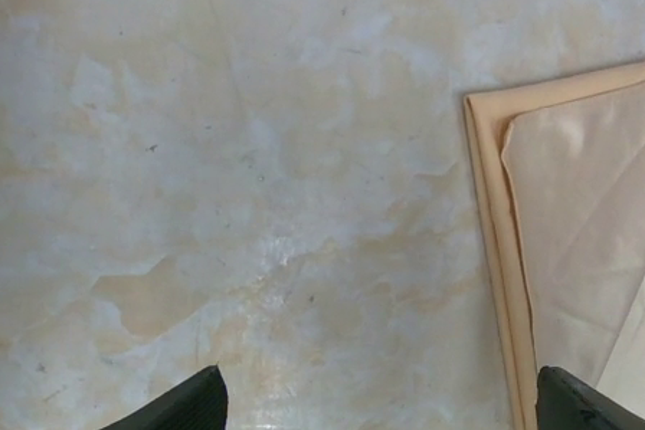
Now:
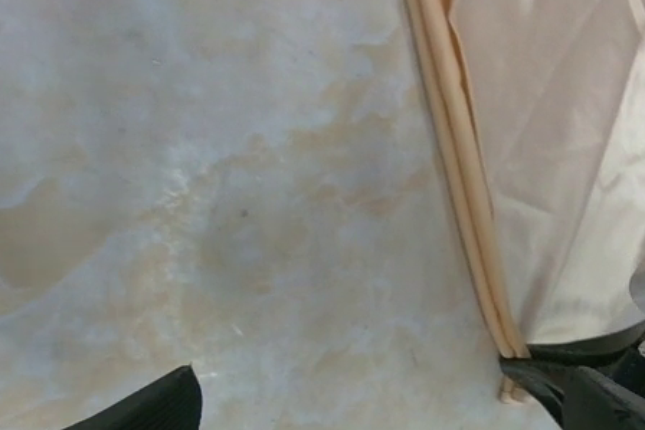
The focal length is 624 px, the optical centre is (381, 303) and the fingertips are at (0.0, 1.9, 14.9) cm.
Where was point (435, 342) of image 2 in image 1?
out of view
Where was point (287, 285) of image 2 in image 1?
[338, 361]
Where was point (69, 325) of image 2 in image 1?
[164, 368]
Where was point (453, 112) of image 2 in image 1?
[500, 231]
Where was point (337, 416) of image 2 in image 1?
out of view
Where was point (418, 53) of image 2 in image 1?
[475, 183]
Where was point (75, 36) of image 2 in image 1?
[205, 157]
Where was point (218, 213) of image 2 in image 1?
[290, 296]
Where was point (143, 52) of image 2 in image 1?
[252, 171]
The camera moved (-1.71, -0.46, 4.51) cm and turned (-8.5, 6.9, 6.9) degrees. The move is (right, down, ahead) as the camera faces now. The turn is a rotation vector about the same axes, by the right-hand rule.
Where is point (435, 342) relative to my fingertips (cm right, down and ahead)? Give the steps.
In image 1: out of view, so can't triangulate
Depth ≈ 30.7 cm
Right of the camera = (x - centre x) · depth / focal length = (435 - 381) · 30.7 / 624 = 2.7 cm
Down from the camera = (y - centre y) · depth / focal length = (342 - 303) · 30.7 / 624 = 1.9 cm
Offset = (right, down, depth) - fingertips = (2.7, 1.9, 30.7) - (0.0, 1.9, 14.9) = (2.7, 0.0, 15.8) cm
Would closing now pinch that exact spot? no
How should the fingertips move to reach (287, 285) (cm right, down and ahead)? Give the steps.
In image 1: (338, 361)
Lens distortion: small
With the camera's turn undone = (338, 361) rotated by (8.5, -6.9, -6.9) degrees = (264, 278)
Parallax in x = 264 - 287 = -23 px
Pixels from centre = 264 - 381 = -117 px
Depth = (focal length · move right - pixels from centre · move ahead) / parallax = (624 · (-1.71) - (-117) · 4.51) / (-23) = (-1067.04 - (-527.67)) / (-23) = -539.37 / (-23) = 23.5 cm
Right of the camera = (x - centre x) · depth / focal length = (287 - 381) · 23.5 / 624 = -3.5 cm
Down from the camera = (y - centre y) · depth / focal length = (285 - 303) · 23.5 / 624 = -0.7 cm
Offset = (right, down, depth) - fingertips = (-3.5, -0.7, 23.5) - (0.0, 1.9, 14.9) = (-3.5, -2.6, 8.6) cm
Would closing now pinch that exact spot? no
